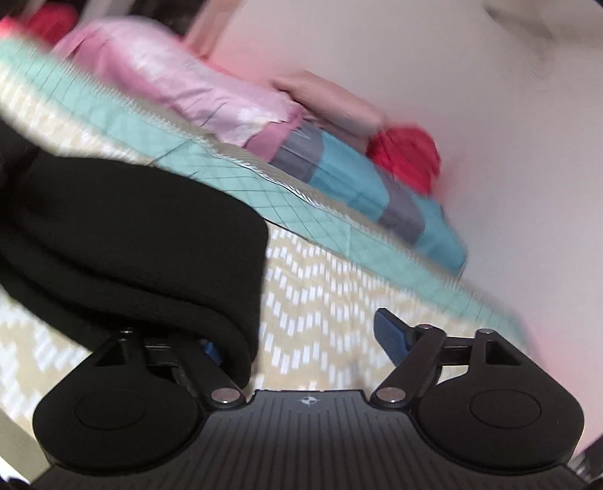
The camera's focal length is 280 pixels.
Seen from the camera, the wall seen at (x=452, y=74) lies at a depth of 113.7 cm.
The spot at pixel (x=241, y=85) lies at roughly 95.5 cm from the camera.
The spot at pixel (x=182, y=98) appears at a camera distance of 72.3 cm.
